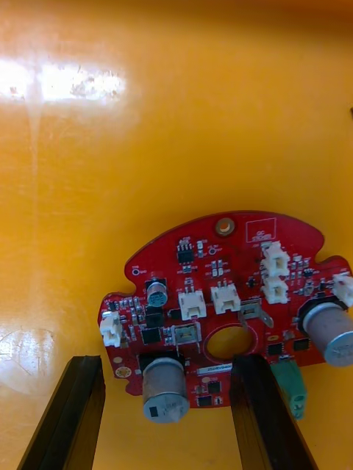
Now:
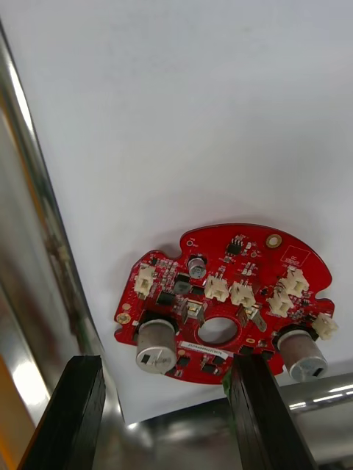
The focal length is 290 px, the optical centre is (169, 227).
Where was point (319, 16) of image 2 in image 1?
out of view
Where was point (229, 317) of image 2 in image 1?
moved
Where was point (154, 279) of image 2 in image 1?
moved
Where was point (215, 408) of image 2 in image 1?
out of view
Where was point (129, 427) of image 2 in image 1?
out of view
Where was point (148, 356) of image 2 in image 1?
moved
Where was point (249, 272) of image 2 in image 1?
moved
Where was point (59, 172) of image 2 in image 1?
out of view
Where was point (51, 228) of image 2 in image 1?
out of view
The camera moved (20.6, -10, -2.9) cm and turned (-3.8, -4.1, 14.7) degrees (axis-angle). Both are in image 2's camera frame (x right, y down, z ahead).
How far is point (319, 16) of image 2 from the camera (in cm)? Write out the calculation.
In image 1: out of view, so can't triangulate
Depth by eye ≈ 9.8 cm
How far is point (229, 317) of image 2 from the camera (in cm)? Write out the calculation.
In image 1: it moved, so can't triangulate
Depth by eye ≈ 12.3 cm
